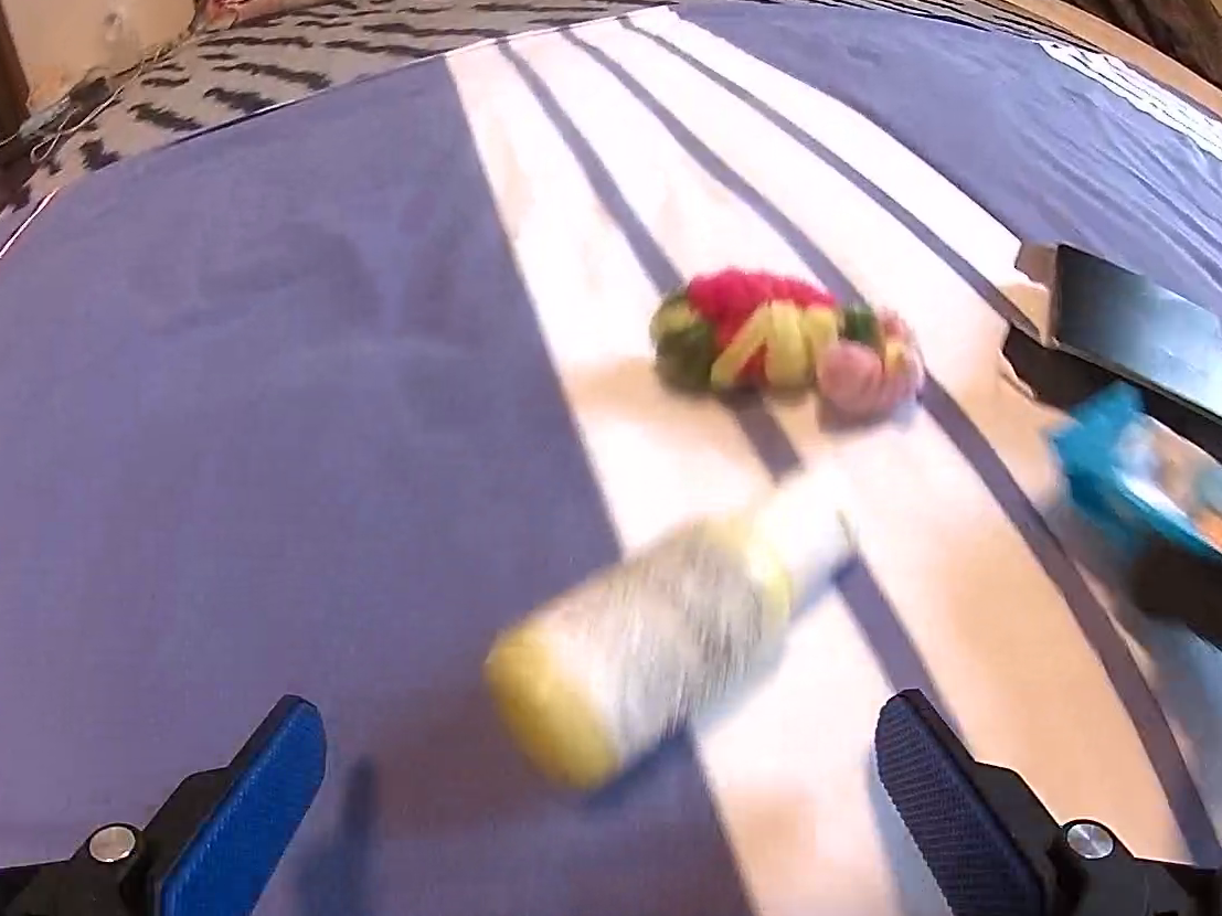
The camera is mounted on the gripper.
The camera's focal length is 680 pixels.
Query: Tell me the distance from the viewpoint to the yellow bottle.
Result: Approximately 0.107 m
Query: Please check if the yellow bottle's width goes beyond 0.05 m. Yes or no?
Result: No
